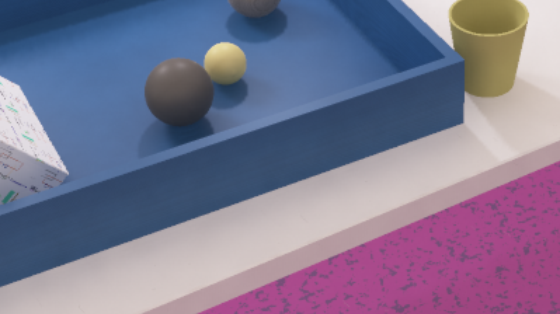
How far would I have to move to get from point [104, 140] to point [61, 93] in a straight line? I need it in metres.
0.10
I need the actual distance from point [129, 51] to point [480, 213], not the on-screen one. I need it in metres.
0.91
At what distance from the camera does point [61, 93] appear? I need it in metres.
1.41
